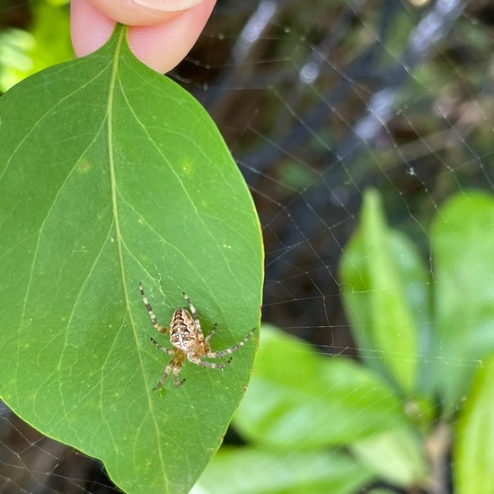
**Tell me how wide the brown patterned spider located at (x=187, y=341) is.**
About 0.5 inches

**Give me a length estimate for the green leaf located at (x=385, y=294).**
About 1.9 inches

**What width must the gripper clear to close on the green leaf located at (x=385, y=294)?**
About 0.8 inches

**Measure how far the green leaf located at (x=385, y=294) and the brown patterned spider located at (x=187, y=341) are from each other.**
About 3.0 inches

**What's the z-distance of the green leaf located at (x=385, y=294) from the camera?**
About 8.8 inches

